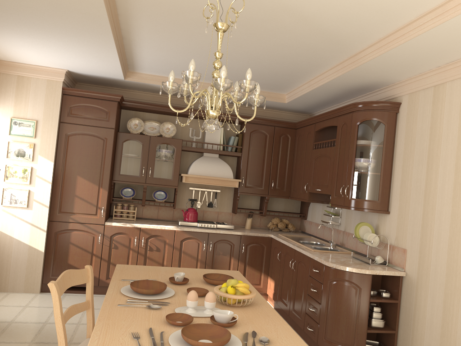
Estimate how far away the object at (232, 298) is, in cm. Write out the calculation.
Opposite edges: (213, 291), (255, 294)
Real size ≈ 23.5 cm
Size in the image = √((255 - 213)² + (294 - 291)²) = 42 px
Focal length ≈ 400 px
Depth = focal length · real size / size in the image = 400 · 23.5 / 42 = 223.8 cm
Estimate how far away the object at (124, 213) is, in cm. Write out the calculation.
Opposite edges: (113, 211), (136, 211)
Real size ≈ 29.2 cm
Size in the image = 136 - 113 = 23 px
Depth = focal length · real size / size in the image = 400 · 29.2 / 23 = 507.8 cm
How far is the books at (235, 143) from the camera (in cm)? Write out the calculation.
Opposite edges: (237, 136), (232, 152)
Real size ≈ 22.6 cm
Size in the image = √((237 - 232)² + (152 - 136)²) = 17 px
Depth = focal length · real size / size in the image = 400 · 22.6 / 17 = 531.8 cm
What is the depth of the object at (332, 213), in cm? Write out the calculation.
Opposite edges: (324, 210), (339, 216)
Real size ≈ 18.3 cm
Size in the image = √((339 - 324)² + (216 - 210)²) = 16 px
Depth = focal length · real size / size in the image = 400 · 18.3 / 16 = 457.5 cm
